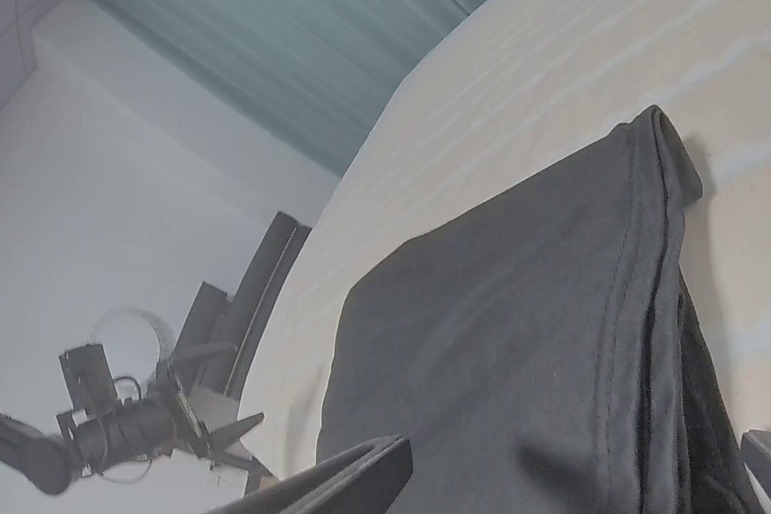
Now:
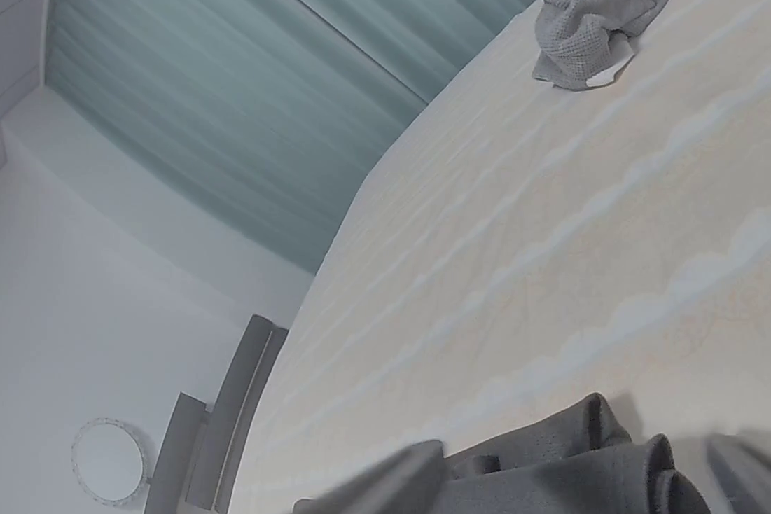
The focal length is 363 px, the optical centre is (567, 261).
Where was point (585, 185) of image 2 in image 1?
[624, 37]
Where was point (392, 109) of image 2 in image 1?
[436, 18]
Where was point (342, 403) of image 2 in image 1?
[392, 224]
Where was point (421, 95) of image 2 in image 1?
[465, 7]
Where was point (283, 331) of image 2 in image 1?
[306, 227]
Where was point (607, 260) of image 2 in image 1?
[636, 71]
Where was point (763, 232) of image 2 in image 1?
[739, 43]
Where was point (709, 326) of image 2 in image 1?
[699, 88]
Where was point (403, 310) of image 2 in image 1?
[459, 144]
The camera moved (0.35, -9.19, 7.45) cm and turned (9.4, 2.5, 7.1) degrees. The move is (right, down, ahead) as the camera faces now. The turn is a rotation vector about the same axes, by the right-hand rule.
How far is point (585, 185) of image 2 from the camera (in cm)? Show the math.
Match in image 1: (624, 37)
Lens distortion: too large to triangulate
Depth by eye ≈ 21.4 cm
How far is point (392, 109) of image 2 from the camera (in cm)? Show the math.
Match in image 1: (436, 18)
Lens distortion: too large to triangulate
Depth by eye ≈ 147.4 cm
